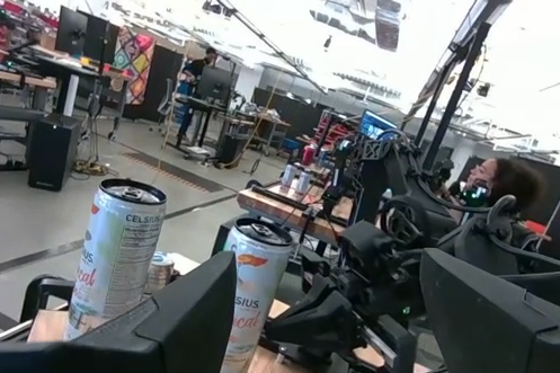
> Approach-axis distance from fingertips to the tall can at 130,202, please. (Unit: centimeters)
Looking down the gripper's axis, the fingertips are behind the tall can at 130,202 by 17.2 cm.
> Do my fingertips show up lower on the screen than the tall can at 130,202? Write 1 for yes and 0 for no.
1.
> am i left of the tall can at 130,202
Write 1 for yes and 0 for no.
0
